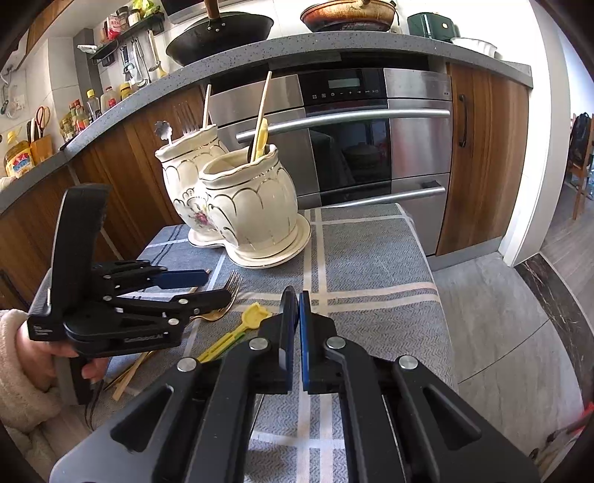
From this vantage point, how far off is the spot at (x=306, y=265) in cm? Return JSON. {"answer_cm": 24.4}
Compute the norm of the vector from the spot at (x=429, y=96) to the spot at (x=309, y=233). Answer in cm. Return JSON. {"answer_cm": 48.4}
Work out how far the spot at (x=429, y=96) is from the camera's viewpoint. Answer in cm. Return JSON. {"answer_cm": 39.4}
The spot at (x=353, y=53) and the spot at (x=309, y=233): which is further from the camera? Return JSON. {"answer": "spot at (x=353, y=53)"}
